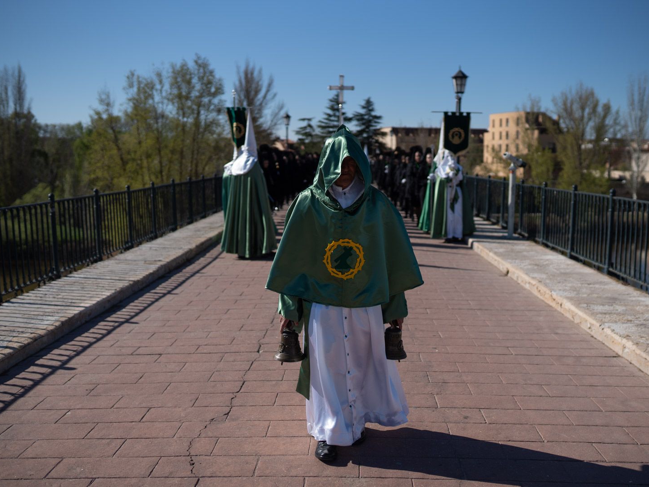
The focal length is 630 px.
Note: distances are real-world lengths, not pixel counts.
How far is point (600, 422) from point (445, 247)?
30.1ft

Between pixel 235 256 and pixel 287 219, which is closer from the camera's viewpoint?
pixel 287 219

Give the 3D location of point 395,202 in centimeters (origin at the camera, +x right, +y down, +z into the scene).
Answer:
(269, -155, 2351)

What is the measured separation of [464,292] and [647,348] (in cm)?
343

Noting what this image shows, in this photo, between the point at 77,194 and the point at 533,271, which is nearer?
the point at 533,271

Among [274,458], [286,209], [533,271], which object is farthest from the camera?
[286,209]

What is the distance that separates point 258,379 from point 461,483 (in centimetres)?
212

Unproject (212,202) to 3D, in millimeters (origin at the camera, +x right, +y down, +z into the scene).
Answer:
(-3529, -1306, 19884)

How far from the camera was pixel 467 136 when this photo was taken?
13.9 meters

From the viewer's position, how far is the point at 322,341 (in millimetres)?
3702

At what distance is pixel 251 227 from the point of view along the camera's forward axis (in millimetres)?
11221

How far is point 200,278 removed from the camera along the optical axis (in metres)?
9.65

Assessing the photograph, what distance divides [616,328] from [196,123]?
126 feet

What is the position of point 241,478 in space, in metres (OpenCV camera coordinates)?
(-0.45, 1.29, 3.45)

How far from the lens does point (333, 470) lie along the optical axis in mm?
3547

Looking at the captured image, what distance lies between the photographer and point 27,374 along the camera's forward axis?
5.27 metres

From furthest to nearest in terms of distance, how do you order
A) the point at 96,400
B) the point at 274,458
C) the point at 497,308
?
the point at 497,308 > the point at 96,400 > the point at 274,458

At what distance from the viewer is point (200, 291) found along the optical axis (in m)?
8.65

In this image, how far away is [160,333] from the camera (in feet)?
21.3

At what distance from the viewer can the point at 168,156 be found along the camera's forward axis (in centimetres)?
4427

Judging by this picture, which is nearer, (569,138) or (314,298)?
(314,298)

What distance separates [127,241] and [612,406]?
9.57 metres

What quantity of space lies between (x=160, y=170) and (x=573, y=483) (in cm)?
4377
